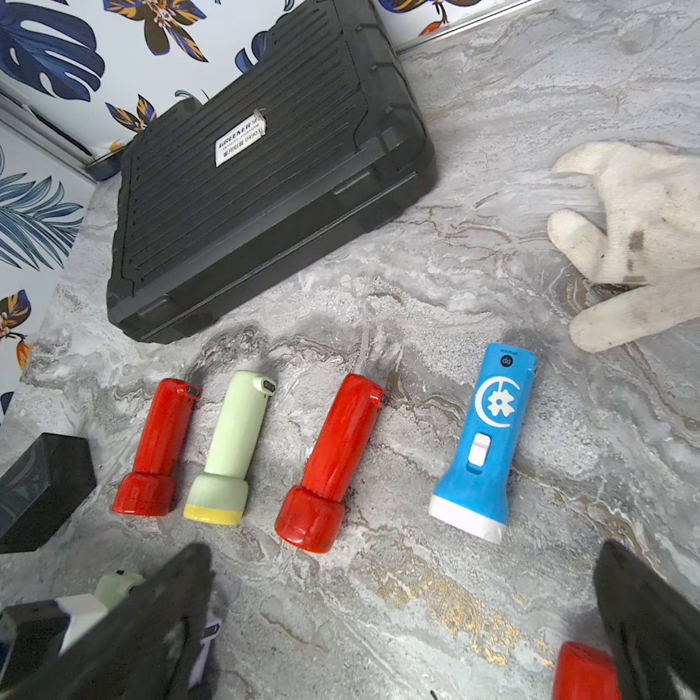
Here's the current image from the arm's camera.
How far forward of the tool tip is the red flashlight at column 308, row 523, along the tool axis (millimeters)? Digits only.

132

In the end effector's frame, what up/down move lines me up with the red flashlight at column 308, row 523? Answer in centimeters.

down 14.3

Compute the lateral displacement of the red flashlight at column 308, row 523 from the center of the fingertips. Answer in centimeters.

left 7.1

